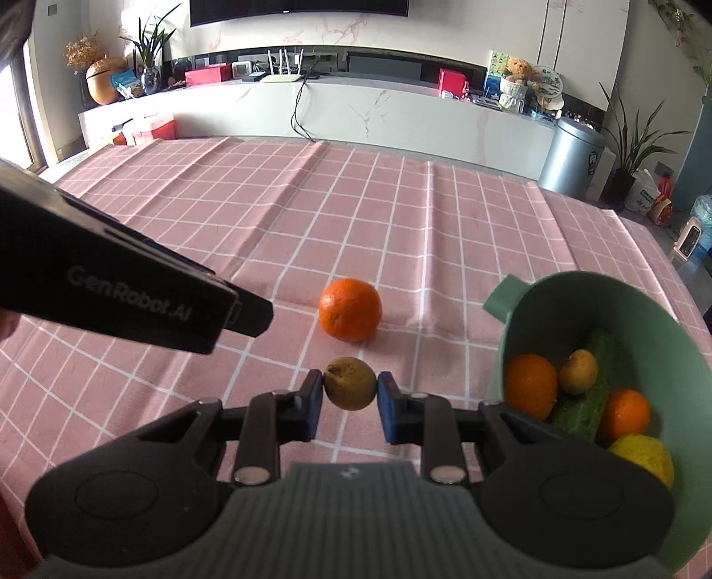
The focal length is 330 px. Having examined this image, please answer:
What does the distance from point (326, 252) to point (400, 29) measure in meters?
1.652

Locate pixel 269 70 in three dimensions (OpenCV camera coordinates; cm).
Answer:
(-45.7, -127.0, 148.4)

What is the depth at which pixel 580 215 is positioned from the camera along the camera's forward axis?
40.7 cm

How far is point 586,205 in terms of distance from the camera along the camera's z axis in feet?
1.427

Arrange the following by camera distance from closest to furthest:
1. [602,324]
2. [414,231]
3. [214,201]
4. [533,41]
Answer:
[602,324]
[414,231]
[214,201]
[533,41]

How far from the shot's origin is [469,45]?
1241 mm

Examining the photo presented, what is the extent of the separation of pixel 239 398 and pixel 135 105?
2.192 m

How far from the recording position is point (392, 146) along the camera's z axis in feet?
4.981

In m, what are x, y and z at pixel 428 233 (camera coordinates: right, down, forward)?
(0.077, -0.067, 0.326)

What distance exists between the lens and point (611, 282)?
17.9 centimetres

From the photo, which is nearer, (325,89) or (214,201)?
(214,201)

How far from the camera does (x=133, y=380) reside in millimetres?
197

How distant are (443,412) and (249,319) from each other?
0.250ft

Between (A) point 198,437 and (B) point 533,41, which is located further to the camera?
(B) point 533,41

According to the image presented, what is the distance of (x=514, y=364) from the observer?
0.564 ft

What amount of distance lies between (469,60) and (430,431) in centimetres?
185.0

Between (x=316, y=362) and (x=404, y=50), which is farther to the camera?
(x=404, y=50)

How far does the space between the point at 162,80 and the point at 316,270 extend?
2.212 metres

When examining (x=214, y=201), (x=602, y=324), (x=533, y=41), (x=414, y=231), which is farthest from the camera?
(x=533, y=41)

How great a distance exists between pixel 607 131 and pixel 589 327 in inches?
76.33

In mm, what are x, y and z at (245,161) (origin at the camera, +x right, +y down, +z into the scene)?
(-155, -203, 441)

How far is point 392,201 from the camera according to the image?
37.2cm

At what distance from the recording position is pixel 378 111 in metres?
1.401
